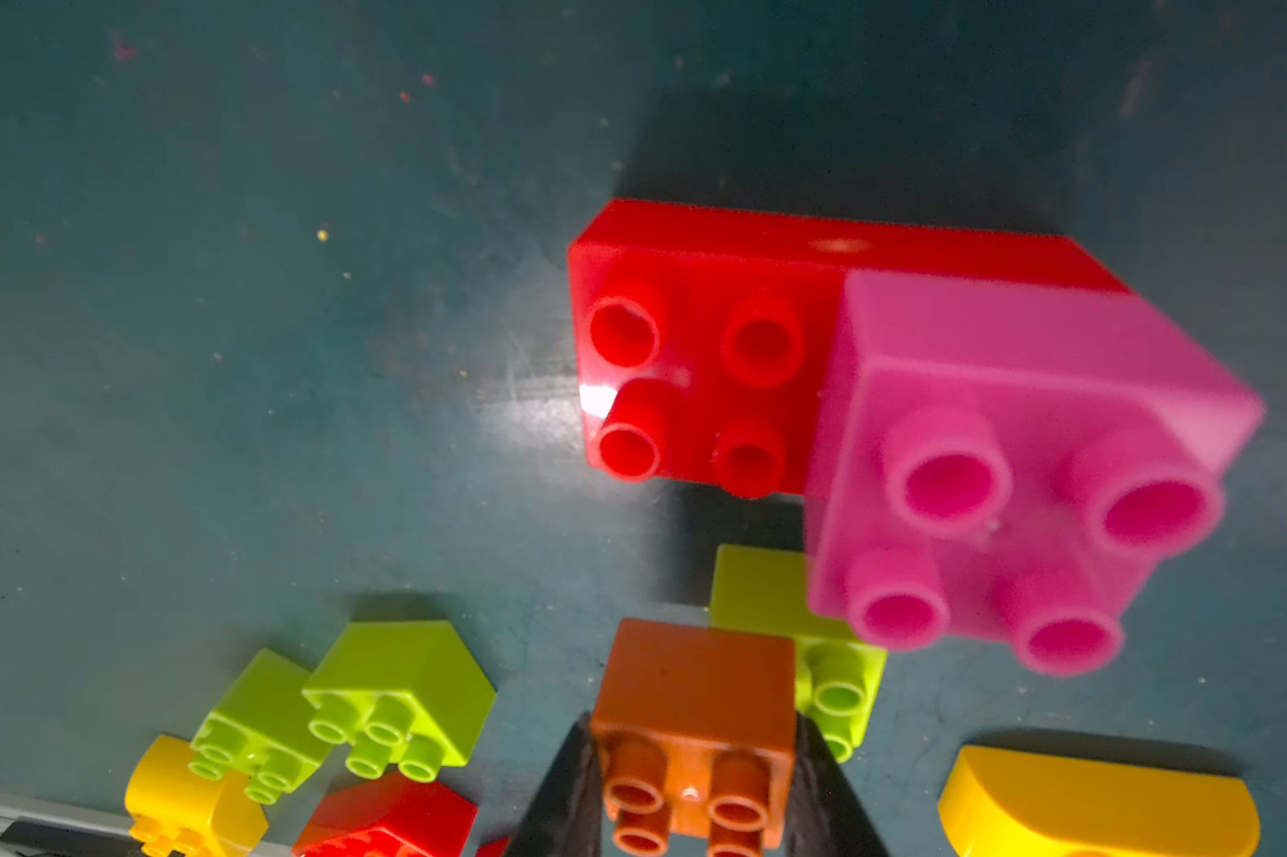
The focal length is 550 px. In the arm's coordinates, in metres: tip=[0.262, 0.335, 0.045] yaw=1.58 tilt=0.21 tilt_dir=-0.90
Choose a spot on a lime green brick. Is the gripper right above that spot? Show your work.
Lime green brick: at (758, 590)
Where the gripper would land: (676, 756)
Offset right in the picture ≈ 0.011 m
Offset up in the picture ≈ 0.018 m
Picture right, in the arm's axes = (cos(yaw), sin(yaw)) = (cos(1.58), sin(1.58)) = (-0.009, 1.000)
Picture up, in the arm's axes = (-sin(yaw), cos(yaw)) = (-1.000, -0.009)
Move = offset right × picture right + offset up × picture up = 0.011 × (-0.009, 1.000) + 0.018 × (-1.000, -0.009) = (-0.018, 0.011) m
New position = tip + move = (0.262, 0.335) + (-0.018, 0.011) = (0.244, 0.346) m
Length of the move = √((-0.018)² + 0.011²) = 0.021 m
Lined up (within 0.02 m)? 0.021 ≥ 0.02, so no
